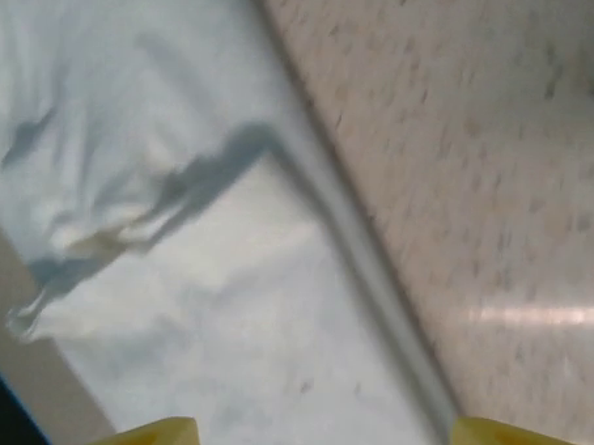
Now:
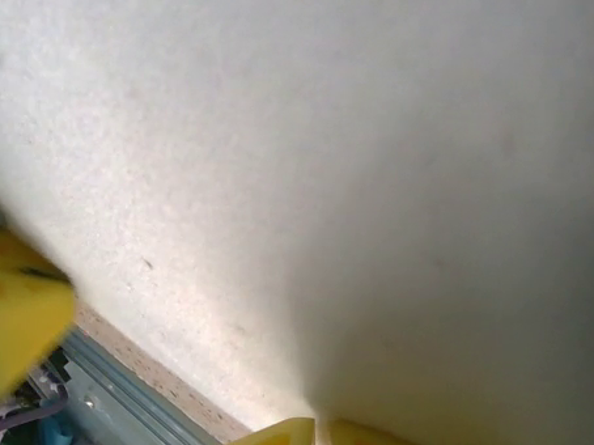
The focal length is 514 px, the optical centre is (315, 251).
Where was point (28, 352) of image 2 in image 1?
out of view
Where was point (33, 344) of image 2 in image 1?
out of view
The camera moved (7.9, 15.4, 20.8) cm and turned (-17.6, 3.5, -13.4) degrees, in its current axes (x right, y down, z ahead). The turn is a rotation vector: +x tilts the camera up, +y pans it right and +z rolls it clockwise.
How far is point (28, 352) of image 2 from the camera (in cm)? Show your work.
Match in image 1: out of view, so can't triangulate
Estimated depth: about 16.1 cm
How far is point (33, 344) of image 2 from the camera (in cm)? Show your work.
Match in image 1: out of view, so can't triangulate
Estimated depth: about 16.2 cm
